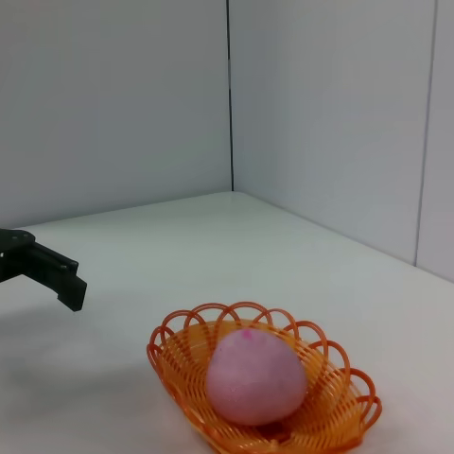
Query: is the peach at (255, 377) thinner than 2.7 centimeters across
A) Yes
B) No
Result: B) No
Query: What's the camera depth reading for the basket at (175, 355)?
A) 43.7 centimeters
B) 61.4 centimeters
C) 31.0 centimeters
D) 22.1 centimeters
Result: A) 43.7 centimeters
